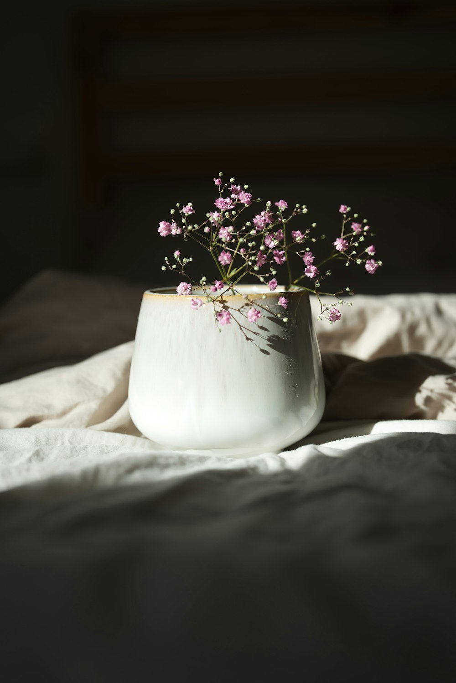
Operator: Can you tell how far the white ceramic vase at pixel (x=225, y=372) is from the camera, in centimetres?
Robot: 50.7 centimetres
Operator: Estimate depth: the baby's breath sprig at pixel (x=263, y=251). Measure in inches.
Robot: 20.6 inches
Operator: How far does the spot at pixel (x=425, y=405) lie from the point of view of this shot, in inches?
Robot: 23.3 inches
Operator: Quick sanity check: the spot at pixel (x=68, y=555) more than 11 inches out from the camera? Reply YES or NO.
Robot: YES
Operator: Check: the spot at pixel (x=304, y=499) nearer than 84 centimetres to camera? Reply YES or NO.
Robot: YES
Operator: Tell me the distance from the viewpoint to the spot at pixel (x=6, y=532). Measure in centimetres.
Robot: 41.8 centimetres
